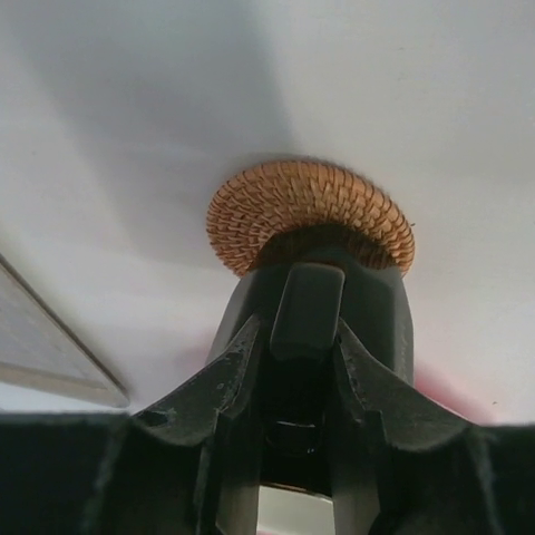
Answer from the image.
Q1. Tell me the sideways distance I'd have to cover to line up with the round woven coaster seen at (287, 195). Report lengths in cm.
A1. 0.5cm left.

Q2. How far in front of the tool tip does the round woven coaster seen at (287, 195) sit along the tool axis, ignoring sideways offset? Report lengths in cm.
A2. 7.0cm.

